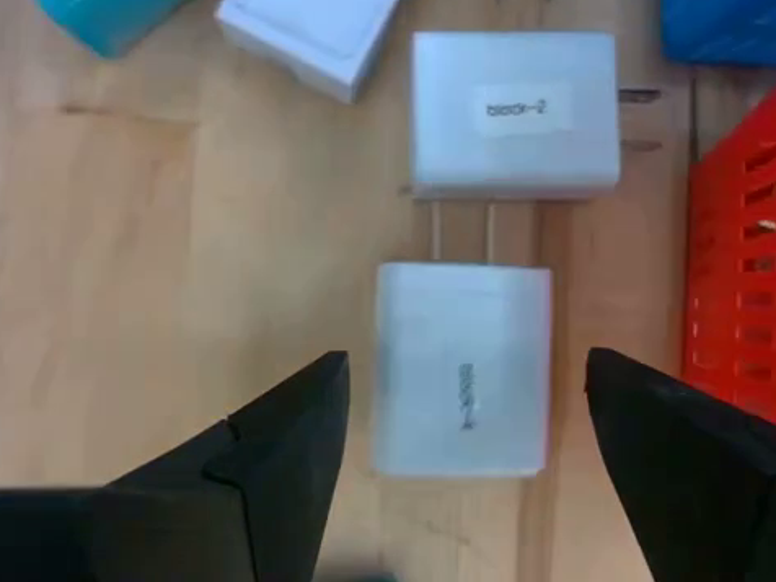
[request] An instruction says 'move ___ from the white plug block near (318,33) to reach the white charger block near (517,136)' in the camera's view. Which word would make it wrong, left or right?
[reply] left
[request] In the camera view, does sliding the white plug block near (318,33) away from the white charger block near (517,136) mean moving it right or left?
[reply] left
